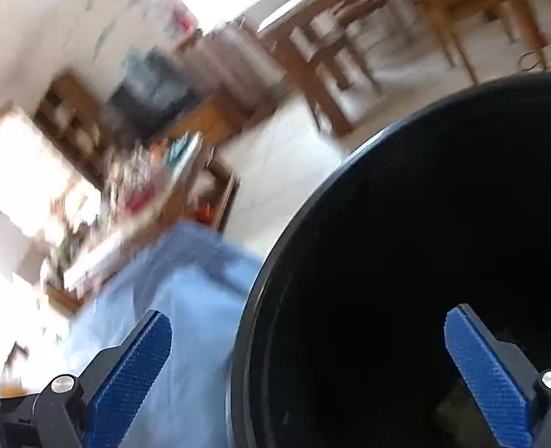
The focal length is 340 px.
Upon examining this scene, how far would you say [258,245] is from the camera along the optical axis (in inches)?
65.13

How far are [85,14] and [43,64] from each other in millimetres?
1005

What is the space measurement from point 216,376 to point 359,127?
1.796 m

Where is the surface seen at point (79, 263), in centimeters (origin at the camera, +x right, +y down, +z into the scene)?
(-145.1, 29.0, 221.8)

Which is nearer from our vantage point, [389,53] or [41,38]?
[389,53]

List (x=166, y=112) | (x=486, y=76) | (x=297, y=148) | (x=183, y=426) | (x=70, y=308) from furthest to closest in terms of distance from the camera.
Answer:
(x=166, y=112) > (x=70, y=308) > (x=297, y=148) > (x=486, y=76) > (x=183, y=426)

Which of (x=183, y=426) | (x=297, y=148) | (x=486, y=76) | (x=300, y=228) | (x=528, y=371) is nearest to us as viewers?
(x=528, y=371)

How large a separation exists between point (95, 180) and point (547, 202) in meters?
4.612

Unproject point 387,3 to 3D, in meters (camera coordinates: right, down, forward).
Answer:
(0.789, -1.628, 2.049)

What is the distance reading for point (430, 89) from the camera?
5.100 feet

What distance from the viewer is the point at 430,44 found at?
1.923m

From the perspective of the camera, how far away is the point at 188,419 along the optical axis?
6.04 inches

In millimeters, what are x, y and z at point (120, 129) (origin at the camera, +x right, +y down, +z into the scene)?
(-1805, -1061, 3559)

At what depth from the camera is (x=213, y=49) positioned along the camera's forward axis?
2831mm

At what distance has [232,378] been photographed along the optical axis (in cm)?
14.8

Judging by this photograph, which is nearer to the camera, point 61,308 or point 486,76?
point 486,76

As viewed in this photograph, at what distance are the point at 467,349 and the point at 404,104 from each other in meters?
1.782

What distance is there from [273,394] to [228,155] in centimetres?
284.3

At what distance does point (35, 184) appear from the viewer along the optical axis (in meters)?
3.379

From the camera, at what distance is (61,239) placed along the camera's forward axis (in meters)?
3.356

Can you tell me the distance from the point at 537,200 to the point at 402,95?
1768 mm

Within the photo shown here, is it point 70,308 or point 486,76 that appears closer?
point 486,76

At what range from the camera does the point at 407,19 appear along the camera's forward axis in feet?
7.810
